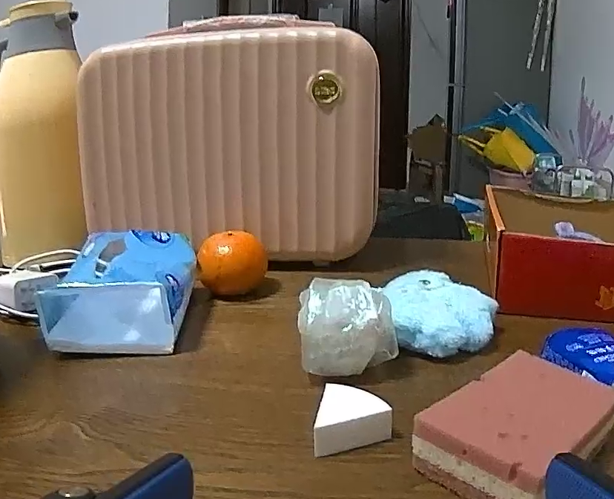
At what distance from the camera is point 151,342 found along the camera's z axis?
0.382 meters

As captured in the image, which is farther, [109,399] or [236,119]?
[236,119]

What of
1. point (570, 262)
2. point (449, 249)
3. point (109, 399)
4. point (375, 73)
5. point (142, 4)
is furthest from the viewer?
point (142, 4)

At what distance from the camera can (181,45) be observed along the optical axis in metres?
0.496

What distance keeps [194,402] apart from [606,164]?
2.161m

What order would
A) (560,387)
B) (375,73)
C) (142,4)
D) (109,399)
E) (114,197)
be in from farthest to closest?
(142,4) → (114,197) → (375,73) → (109,399) → (560,387)

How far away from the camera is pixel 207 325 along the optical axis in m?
0.431

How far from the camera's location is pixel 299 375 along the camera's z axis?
35.2 cm

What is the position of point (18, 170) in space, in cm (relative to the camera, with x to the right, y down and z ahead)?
(-32.4, -9.6, 56.0)

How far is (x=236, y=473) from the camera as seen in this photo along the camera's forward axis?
0.851 feet

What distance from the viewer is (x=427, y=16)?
14.538ft

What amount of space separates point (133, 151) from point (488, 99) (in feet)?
8.983

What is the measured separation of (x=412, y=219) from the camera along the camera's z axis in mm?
1310

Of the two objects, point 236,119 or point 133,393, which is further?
point 236,119

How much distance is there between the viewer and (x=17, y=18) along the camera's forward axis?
54.2 cm

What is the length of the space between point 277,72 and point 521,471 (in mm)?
404

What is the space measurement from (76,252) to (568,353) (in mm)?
491

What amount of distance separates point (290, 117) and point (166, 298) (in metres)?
0.218

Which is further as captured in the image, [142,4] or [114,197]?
[142,4]

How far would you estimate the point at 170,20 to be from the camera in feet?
8.558

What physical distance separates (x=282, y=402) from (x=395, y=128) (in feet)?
15.270

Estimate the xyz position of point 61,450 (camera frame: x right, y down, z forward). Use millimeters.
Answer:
(-141, 107, 275)

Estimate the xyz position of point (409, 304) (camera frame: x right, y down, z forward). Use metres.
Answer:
(0.070, 0.038, 0.375)
